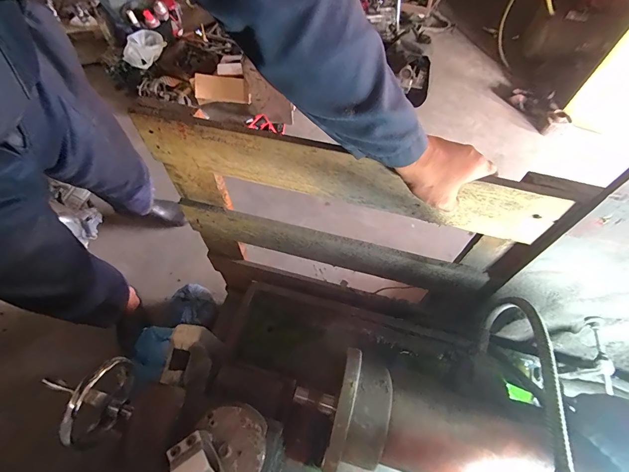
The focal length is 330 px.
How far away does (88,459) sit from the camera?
105.2cm

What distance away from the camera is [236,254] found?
2.728ft

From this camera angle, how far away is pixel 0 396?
1.102m

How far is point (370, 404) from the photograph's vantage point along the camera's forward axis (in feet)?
1.252

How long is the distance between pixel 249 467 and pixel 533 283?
1.630ft

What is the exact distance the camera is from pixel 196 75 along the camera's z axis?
5.590 feet

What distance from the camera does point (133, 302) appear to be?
1.189 m

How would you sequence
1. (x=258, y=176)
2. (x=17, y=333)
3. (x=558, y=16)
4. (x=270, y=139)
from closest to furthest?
(x=270, y=139), (x=258, y=176), (x=17, y=333), (x=558, y=16)

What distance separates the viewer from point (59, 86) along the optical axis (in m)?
0.498

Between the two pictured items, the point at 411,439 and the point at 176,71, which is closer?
the point at 411,439

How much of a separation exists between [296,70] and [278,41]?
0.089ft

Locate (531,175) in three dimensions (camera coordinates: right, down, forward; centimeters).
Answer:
(27.9, -7.8, 42.3)

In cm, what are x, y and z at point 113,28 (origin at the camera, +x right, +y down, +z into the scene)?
(-116.1, -120.1, 190.3)

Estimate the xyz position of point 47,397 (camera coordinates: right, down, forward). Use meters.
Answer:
(-0.945, 0.572, 1.166)

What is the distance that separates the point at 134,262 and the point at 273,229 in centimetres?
108.7

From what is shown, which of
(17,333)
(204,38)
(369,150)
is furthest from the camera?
(204,38)

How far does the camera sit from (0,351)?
1188 mm

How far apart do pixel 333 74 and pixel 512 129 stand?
1956 millimetres

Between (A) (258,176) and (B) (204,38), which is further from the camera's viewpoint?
(B) (204,38)

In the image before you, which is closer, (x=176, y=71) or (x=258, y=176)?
(x=258, y=176)

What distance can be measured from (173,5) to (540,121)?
2480 millimetres

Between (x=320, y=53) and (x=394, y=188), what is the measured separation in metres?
0.232

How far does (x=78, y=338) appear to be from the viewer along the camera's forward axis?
4.386 ft
